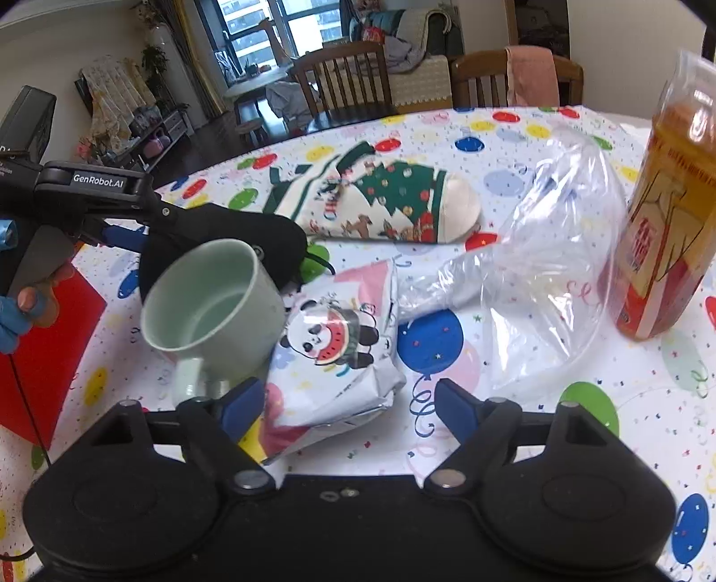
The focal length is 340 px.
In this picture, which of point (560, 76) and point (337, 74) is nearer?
point (560, 76)

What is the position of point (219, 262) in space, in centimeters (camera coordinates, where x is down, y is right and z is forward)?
(-2.9, -8.8, 21.2)

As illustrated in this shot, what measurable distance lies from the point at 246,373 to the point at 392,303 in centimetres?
9.6

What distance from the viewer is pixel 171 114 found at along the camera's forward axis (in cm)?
311.3

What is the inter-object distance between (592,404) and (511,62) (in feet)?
3.04

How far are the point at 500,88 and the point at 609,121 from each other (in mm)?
517

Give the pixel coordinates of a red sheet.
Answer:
(45,345)

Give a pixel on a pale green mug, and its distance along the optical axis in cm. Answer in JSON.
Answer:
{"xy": [210, 305], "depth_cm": 22.6}

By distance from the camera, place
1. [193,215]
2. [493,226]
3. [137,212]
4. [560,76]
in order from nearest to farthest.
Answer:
1. [137,212]
2. [193,215]
3. [493,226]
4. [560,76]

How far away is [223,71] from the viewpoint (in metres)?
3.62

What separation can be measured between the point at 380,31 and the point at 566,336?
300.3 centimetres

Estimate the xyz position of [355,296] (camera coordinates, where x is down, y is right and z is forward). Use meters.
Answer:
(-0.006, 0.003, 0.208)

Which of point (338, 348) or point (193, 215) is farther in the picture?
point (193, 215)

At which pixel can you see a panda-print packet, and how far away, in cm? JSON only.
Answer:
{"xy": [340, 354], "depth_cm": 18.3}

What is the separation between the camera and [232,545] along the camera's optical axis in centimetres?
4.2

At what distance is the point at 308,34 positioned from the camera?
134.97 inches

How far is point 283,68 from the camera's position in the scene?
288.5 cm

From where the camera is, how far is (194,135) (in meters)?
3.51

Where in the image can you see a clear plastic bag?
(537, 278)

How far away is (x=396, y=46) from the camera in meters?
1.35

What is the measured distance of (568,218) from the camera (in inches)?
6.26

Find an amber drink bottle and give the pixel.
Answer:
(662,215)
